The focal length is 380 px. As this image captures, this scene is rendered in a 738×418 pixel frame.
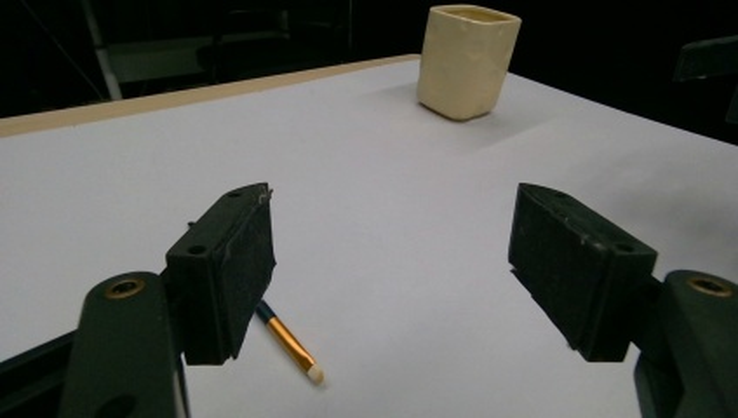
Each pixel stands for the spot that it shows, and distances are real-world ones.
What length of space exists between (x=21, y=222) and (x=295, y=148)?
0.694ft

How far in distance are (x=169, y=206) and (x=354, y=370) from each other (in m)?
0.19

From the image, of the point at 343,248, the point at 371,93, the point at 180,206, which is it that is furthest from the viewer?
the point at 371,93

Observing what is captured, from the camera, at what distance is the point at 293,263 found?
248mm

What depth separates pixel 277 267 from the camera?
24.5cm

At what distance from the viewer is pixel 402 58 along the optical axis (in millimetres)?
787

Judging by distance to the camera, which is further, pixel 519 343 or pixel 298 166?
pixel 298 166

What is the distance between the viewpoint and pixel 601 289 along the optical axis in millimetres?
74

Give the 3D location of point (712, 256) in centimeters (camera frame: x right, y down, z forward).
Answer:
(26.6, 3.7, 29.0)

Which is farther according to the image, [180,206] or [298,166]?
[298,166]

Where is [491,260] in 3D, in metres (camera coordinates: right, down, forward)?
(0.087, 0.036, 0.267)

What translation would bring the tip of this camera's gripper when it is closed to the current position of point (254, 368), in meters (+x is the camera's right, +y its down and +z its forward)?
(-0.067, 0.072, 0.075)

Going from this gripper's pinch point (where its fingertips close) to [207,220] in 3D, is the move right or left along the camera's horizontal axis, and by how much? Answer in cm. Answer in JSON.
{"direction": "left", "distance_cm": 4.5}

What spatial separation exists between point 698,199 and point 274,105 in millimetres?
452

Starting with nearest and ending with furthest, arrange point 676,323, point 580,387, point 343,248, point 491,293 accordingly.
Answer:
point 676,323
point 580,387
point 491,293
point 343,248

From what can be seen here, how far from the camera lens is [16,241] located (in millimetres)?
242

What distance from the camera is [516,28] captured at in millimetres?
408

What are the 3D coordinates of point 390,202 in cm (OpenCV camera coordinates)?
(1.8, -0.5, 31.1)

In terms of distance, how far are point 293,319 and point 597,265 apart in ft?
0.57

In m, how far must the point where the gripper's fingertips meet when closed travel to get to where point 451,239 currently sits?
0.18

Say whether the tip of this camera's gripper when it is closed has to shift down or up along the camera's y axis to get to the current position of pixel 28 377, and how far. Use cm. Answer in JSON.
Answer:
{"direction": "down", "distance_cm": 2.0}

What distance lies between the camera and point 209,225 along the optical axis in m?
0.08

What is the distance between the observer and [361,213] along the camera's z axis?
29.8 centimetres

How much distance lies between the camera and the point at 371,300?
0.23 meters

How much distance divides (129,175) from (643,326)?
351 mm
